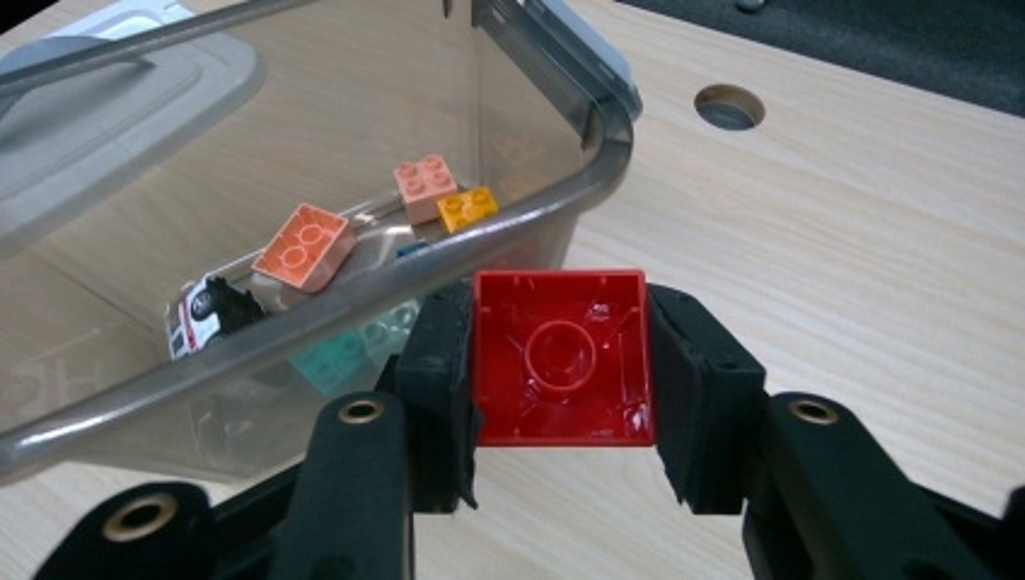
The orange brick seen at (305, 242) is the destination. Which way should the yellow-orange brick seen at (467, 204) be pushed: left or right? -> Left
To bring the orange brick seen at (305, 242) to the red brick seen at (562, 361), is the motion to the right or to the left in the image? -> Right
Does the width of the orange brick seen at (305, 242) exceed 2.2 cm? -> Yes
